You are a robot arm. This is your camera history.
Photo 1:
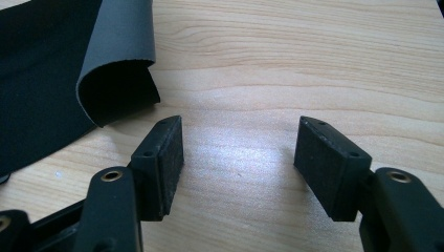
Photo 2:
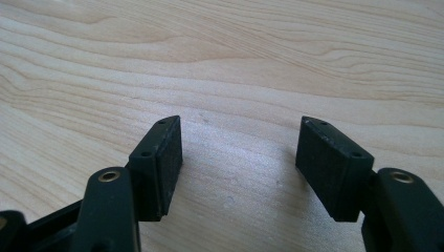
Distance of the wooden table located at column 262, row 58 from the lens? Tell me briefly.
Close to 146 mm.
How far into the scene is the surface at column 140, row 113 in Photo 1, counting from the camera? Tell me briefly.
Around 129 mm.
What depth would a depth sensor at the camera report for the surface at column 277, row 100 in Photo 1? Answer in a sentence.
It's about 134 mm away.
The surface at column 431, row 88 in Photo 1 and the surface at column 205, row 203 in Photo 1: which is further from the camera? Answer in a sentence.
That would be the surface at column 431, row 88 in Photo 1.
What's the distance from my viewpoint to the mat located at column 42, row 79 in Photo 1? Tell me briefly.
Depth: 138 mm.
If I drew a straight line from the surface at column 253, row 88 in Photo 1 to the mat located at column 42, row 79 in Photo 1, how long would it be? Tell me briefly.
Somewhere around 129 mm.
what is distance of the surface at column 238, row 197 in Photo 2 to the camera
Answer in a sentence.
It's 108 mm away.
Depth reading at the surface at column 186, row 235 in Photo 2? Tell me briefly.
Around 100 mm.
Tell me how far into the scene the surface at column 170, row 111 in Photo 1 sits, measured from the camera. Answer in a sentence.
It's about 130 mm away.
